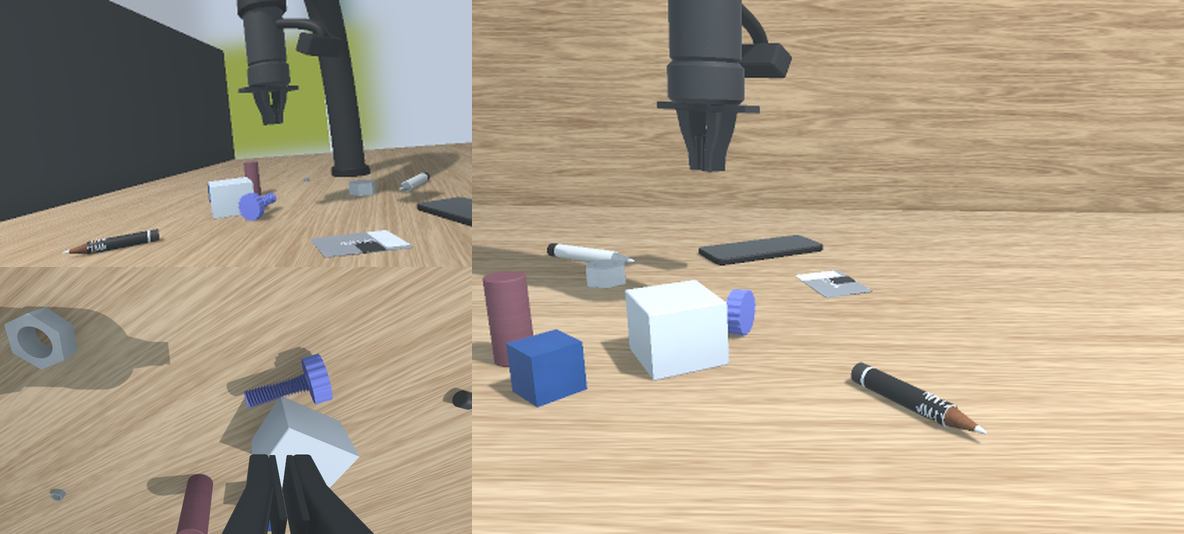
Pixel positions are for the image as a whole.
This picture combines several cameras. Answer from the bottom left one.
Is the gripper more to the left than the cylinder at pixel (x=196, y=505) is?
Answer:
No.
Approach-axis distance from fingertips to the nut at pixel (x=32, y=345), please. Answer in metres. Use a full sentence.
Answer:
Looking down the gripper's axis, the fingertips are behind the nut at pixel (x=32, y=345) by 0.127 m.
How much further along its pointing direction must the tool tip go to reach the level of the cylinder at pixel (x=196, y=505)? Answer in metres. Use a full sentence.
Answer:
Only counting the approach direction, the cylinder at pixel (x=196, y=505) is forward of the fingertip plane by 0.097 m.
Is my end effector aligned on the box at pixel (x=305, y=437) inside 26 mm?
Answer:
No.
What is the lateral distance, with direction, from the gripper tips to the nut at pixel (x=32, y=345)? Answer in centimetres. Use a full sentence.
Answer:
The left/right gap between the gripper fingers and the nut at pixel (x=32, y=345) measures 17.9 cm left.
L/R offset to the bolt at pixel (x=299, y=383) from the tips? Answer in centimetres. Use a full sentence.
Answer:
Lining my fingers up with the bolt at pixel (x=299, y=383) takes a sideways move of 3.3 cm right.
